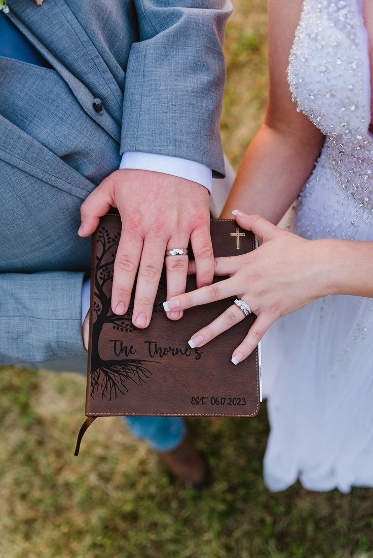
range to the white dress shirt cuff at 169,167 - 27.9 inches.
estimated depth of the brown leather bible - 27.6 inches.
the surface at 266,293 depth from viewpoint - 27.7 inches.
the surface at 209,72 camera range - 28.5 inches.
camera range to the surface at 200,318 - 28.0 inches.
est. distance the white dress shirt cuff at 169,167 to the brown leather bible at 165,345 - 7.6 inches.
